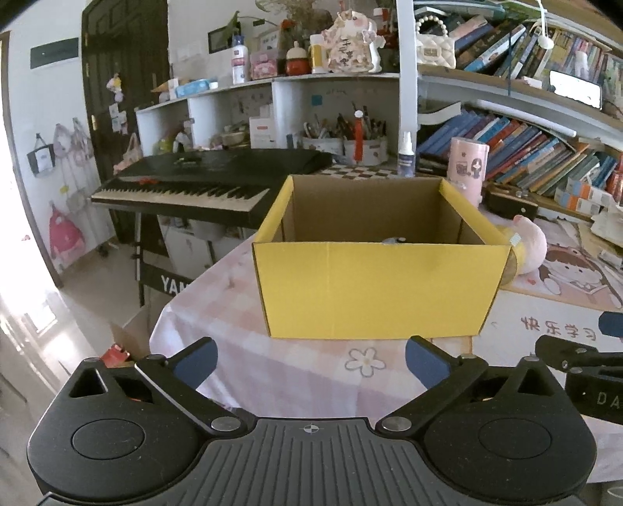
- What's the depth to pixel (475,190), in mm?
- Maybe 551 millimetres.
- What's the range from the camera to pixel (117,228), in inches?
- 84.2 inches or so.
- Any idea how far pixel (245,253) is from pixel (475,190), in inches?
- It's about 19.6 inches.
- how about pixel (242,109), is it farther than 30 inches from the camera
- Yep.
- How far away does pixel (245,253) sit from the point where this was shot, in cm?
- It's roughly 47.6 centimetres from the lens.
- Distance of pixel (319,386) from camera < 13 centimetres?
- Nope.
